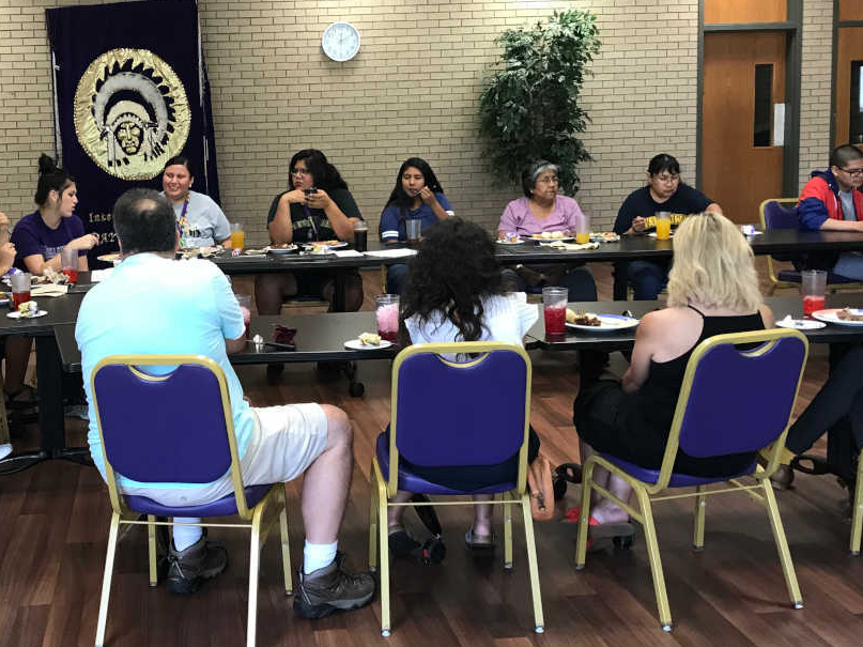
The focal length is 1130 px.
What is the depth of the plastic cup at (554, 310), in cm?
420.3
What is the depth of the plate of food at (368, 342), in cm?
412.5
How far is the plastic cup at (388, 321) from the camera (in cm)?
418.4
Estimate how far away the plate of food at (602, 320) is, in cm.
434.0
